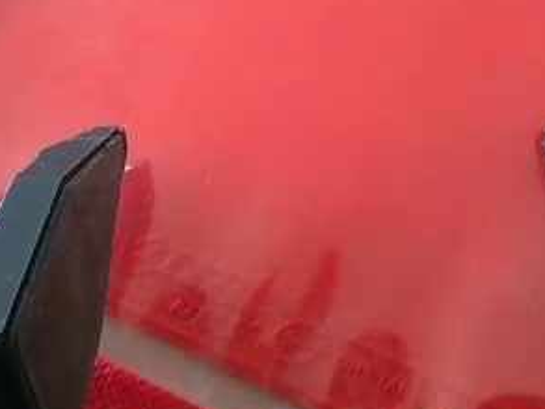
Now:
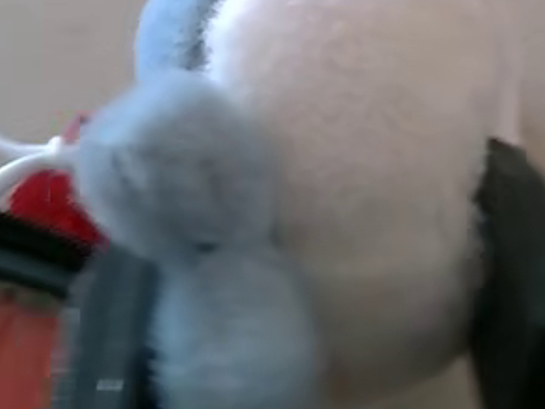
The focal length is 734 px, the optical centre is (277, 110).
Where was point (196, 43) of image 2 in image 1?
out of view
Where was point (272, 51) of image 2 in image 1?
out of view
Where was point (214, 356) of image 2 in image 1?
out of view
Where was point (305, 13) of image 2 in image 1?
out of view
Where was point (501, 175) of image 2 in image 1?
on the gripper
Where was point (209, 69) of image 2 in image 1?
out of view
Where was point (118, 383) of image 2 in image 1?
on the gripper
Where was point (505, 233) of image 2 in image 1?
on the gripper
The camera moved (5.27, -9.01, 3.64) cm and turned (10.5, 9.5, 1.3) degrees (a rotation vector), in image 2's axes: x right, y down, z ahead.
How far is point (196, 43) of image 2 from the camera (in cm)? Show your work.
Same point in image 1: out of view, so can't triangulate
Estimated depth ≈ 9.1 cm
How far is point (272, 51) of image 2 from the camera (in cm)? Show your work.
Same point in image 1: out of view, so can't triangulate
Estimated depth ≈ 8.6 cm
